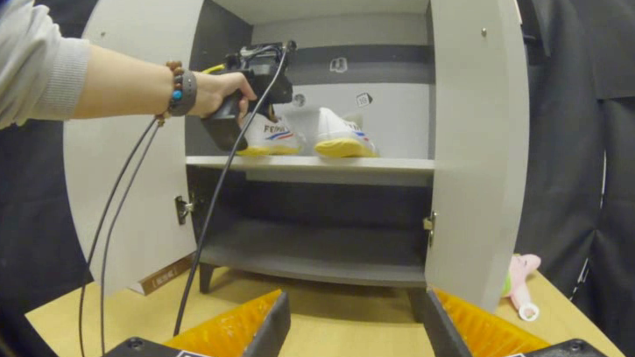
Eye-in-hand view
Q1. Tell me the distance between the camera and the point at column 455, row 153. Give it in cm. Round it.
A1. Approximately 27 cm

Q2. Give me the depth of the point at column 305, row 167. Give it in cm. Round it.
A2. Approximately 45 cm

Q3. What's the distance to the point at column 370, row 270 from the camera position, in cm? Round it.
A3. Approximately 43 cm

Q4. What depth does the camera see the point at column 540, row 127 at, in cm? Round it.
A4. Approximately 69 cm

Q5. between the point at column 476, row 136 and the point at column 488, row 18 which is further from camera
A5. The point at column 476, row 136

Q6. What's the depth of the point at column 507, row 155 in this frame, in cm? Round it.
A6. Approximately 14 cm

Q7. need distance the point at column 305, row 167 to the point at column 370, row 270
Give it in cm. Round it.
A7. Approximately 22 cm

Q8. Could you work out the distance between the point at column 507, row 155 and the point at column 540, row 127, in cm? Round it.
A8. Approximately 83 cm

